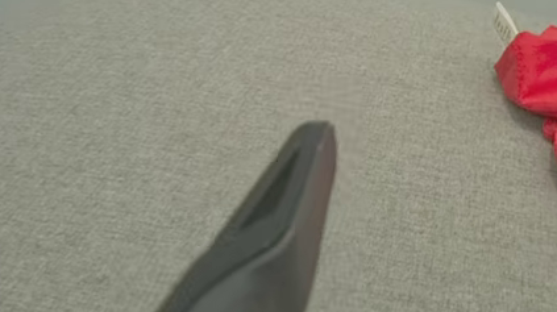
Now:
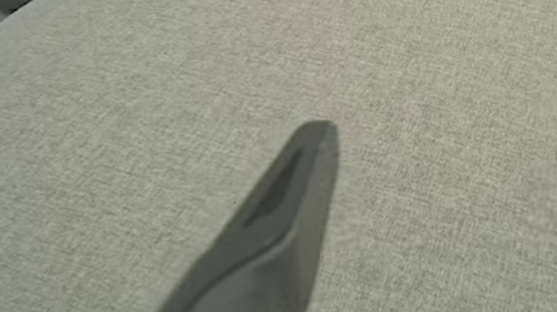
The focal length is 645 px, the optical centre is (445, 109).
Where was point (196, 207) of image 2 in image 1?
out of view
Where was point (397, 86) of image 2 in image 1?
[202, 198]
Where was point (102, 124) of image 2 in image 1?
out of view
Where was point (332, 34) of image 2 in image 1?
[139, 146]
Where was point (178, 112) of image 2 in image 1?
out of view
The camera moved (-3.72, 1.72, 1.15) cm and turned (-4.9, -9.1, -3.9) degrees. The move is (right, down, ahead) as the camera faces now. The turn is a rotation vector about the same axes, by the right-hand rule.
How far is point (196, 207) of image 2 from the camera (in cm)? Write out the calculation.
Match in image 1: out of view, so can't triangulate
Depth by eye ≈ 21.0 cm
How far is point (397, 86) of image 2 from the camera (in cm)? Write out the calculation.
Match in image 1: (202, 198)
Lens distortion: small
Without the rotation = (202, 198) rotated by (4.9, 9.1, 3.9) degrees = (311, 127)
Parallax in x = 311 - 397 = -86 px
Pixels from centre = 311 - 445 = -134 px
Depth = (focal length * move right - pixels from centre * move ahead) / parallax = (645 * (-3.72) - (-134) * 1.15) / (-86) = (-2399.4 - (-154.1)) / (-86) = -2245.3 / (-86) = 26.1 cm
